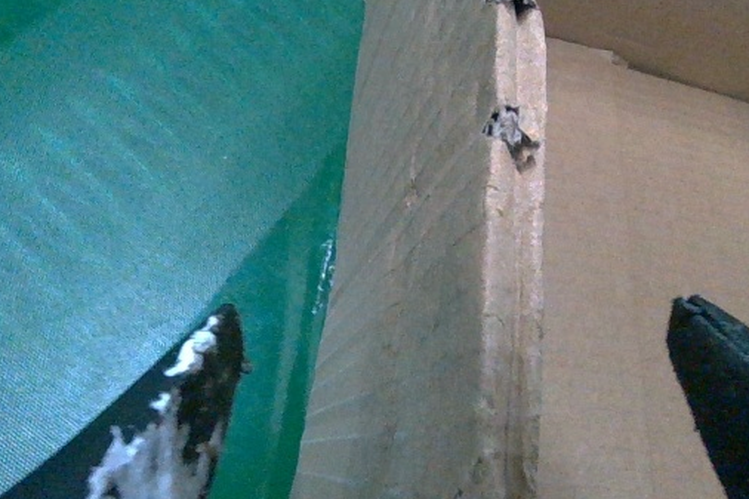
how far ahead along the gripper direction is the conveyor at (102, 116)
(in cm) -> 17.5 cm
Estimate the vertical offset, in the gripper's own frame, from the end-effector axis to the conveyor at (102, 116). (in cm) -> down: 3.9 cm
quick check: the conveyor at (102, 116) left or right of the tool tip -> left
